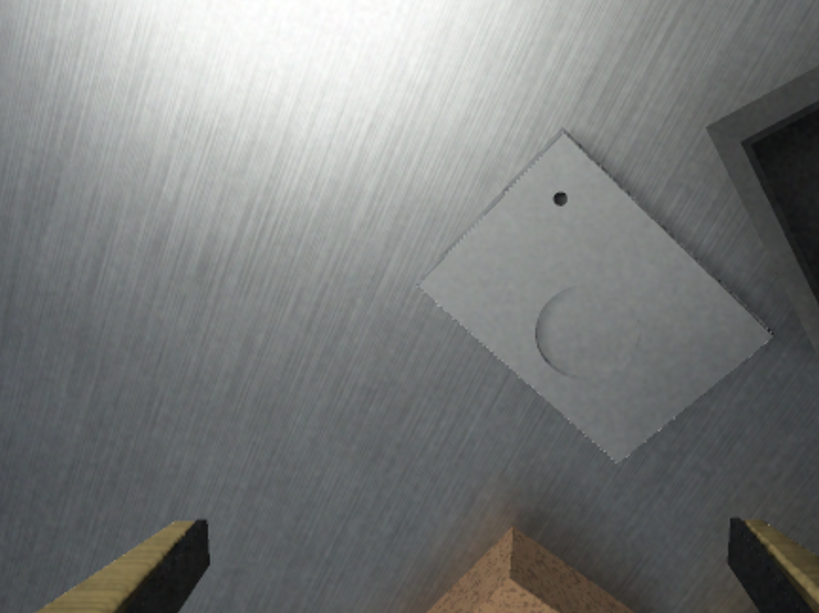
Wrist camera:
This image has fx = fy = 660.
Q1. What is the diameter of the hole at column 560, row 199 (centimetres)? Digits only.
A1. 0.6

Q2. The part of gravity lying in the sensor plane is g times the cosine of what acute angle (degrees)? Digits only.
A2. 66

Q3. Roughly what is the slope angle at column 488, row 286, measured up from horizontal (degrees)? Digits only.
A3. 0

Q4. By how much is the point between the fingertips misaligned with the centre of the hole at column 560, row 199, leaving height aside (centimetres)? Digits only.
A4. 3.3

